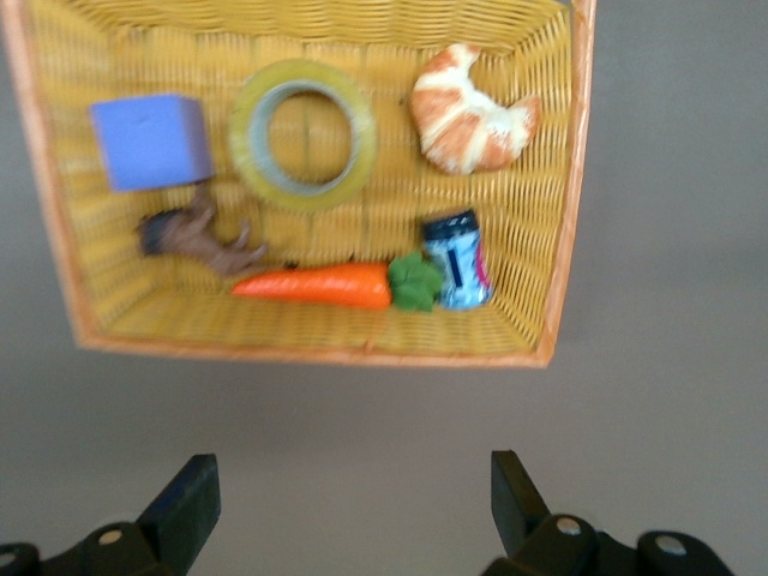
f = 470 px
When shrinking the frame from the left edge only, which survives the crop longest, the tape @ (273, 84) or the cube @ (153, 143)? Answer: The tape
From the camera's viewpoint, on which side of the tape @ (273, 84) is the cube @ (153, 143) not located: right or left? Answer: Right
